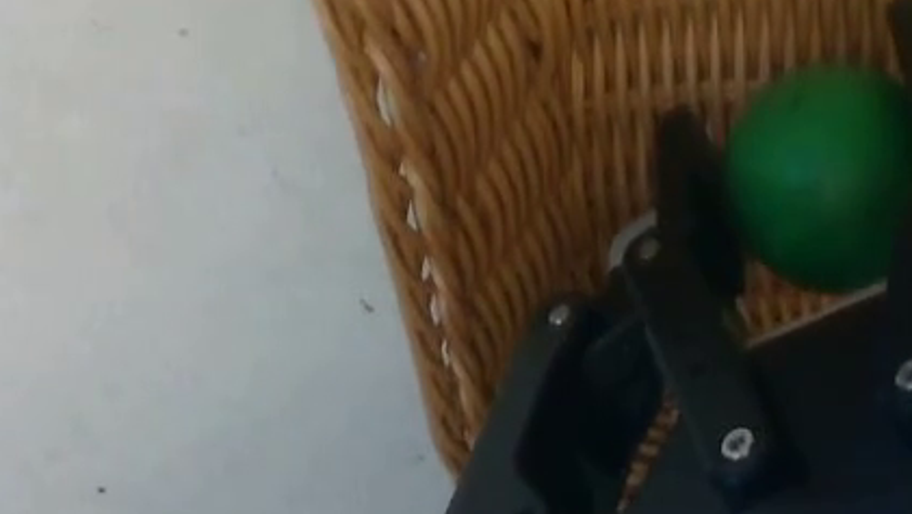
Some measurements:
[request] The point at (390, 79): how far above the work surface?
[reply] 2.4 in
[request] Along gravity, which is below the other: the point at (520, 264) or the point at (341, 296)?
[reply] the point at (341, 296)
